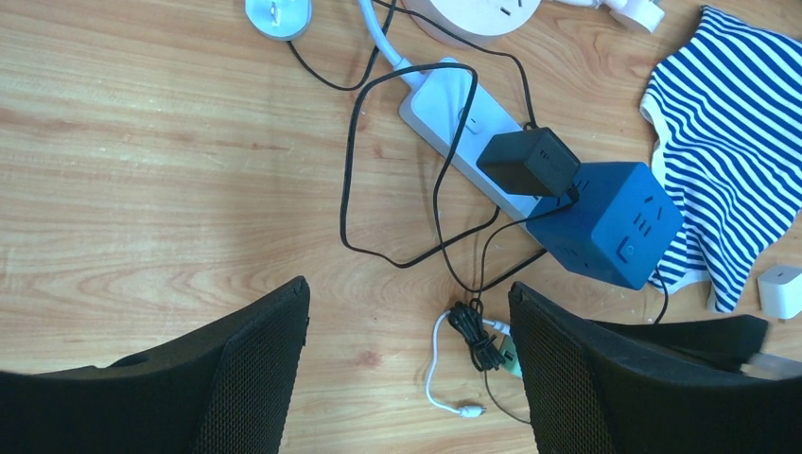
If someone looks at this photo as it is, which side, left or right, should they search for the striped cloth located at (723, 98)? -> right
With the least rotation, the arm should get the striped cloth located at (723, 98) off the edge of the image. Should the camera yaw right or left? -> left
